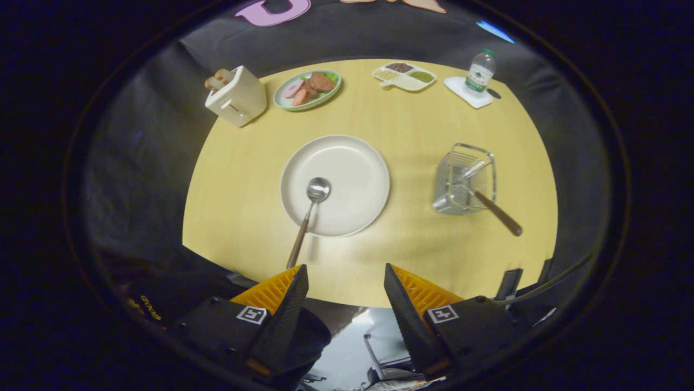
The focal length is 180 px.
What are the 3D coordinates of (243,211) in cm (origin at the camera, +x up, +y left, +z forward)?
(-2.3, 25.0, 36.2)

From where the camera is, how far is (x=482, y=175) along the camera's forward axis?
0.821 ft

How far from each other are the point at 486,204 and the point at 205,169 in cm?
70.5

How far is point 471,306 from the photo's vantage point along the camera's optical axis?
2.45 inches

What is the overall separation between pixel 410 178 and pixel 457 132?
0.604 feet

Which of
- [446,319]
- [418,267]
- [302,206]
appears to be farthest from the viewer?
[302,206]

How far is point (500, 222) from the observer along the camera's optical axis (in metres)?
0.261

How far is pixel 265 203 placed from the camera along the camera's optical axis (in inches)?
14.11

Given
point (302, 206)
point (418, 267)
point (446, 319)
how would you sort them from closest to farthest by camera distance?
1. point (446, 319)
2. point (418, 267)
3. point (302, 206)

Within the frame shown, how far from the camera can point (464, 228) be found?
0.279m

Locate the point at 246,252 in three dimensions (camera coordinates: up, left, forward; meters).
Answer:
(-0.127, 0.233, 0.335)

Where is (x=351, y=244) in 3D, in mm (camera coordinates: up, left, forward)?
(-85, -2, 311)

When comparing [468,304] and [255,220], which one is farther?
[255,220]

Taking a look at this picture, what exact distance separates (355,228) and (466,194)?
22.5 cm

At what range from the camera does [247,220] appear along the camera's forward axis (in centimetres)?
35.4

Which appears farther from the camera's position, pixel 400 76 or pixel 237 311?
pixel 400 76

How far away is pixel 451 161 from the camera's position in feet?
0.767

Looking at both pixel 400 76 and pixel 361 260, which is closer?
pixel 361 260

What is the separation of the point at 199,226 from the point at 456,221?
64.1cm

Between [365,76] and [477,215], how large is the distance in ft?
1.742

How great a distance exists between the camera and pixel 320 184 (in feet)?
1.103

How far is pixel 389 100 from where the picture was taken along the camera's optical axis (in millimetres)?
373

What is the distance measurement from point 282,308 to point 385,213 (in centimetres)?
26.0
